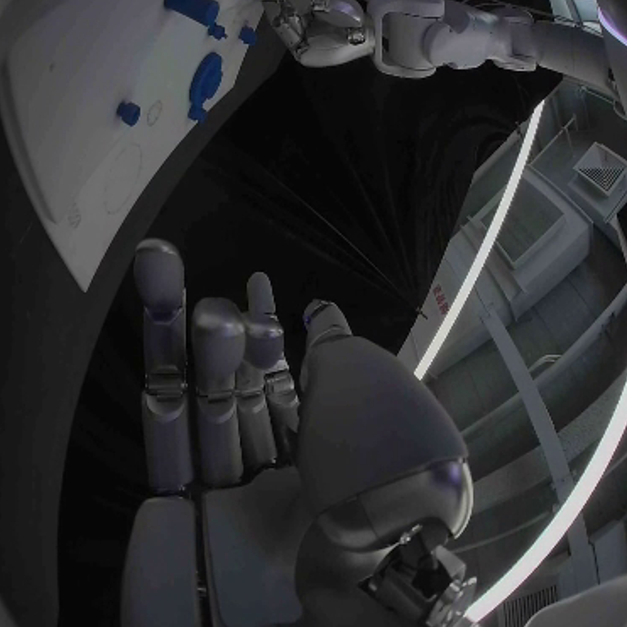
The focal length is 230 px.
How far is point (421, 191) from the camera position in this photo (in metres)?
1.017

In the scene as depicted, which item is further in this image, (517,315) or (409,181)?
(517,315)

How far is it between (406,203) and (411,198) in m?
0.038

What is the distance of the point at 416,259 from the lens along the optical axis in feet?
3.973

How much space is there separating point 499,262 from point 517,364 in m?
0.925

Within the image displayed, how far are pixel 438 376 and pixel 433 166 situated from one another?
1.948 metres

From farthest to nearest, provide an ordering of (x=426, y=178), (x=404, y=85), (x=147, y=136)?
(x=426, y=178) > (x=404, y=85) > (x=147, y=136)

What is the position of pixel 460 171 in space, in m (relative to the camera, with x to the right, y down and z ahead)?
(0.849, -0.674, 1.075)

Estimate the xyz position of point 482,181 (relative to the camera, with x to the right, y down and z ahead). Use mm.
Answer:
(2144, -1383, 2271)

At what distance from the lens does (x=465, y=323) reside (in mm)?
1984

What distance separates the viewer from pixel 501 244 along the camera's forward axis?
188.6 centimetres

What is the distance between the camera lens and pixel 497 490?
3.707 ft

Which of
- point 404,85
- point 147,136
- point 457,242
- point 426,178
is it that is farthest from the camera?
point 457,242

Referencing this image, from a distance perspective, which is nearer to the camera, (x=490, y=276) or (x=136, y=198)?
(x=136, y=198)

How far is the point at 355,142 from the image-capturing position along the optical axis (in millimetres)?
772

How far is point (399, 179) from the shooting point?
92.9 centimetres

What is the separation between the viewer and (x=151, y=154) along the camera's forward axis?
0.203 metres

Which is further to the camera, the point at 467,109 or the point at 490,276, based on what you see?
the point at 490,276

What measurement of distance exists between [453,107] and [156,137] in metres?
1.268

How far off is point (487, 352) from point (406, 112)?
2058mm

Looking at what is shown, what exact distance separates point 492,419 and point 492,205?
1.945 metres

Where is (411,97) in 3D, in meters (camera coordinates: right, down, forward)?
(0.409, -0.742, 0.758)

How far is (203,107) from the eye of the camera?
11.03 inches
